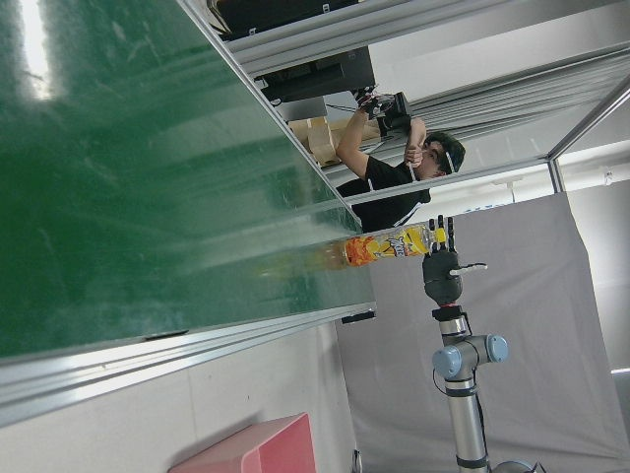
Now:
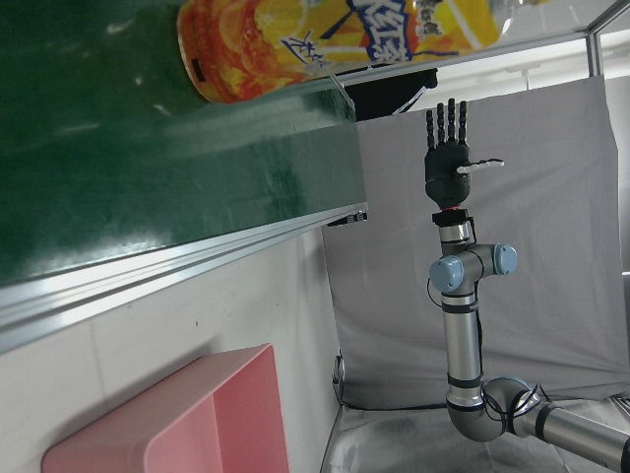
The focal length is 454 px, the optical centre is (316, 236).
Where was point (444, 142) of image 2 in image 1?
[437, 250]
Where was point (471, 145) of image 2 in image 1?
[459, 252]
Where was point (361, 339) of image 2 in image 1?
[376, 433]
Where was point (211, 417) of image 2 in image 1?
out of view
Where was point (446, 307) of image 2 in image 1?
[449, 392]
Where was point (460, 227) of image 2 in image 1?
[456, 321]
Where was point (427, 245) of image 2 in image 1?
[430, 339]
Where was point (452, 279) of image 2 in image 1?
[452, 365]
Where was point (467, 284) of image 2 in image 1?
[465, 370]
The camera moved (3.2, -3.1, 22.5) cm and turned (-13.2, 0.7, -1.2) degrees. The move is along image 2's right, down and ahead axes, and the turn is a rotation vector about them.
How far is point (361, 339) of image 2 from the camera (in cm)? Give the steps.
In image 1: (376, 433)
Lens distortion: small
Without the rotation = (376, 433) rotated by (13.2, -0.7, 1.2) degrees = (364, 319)
Parallax in y = 319 - 339 = -20 px
Pixels from centre = 319 - 236 = 83 px
Depth = (focal length * move down - pixels from centre * move ahead) / parallax = (454 * (-3.1) - 83 * 22.5) / (-20) = (-1407.4 - 1867.5) / (-20) = -3274.9 / (-20) = 163.7 cm
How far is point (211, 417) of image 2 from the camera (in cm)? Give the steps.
In image 1: out of view, so can't triangulate
Estimated depth: about 65.1 cm
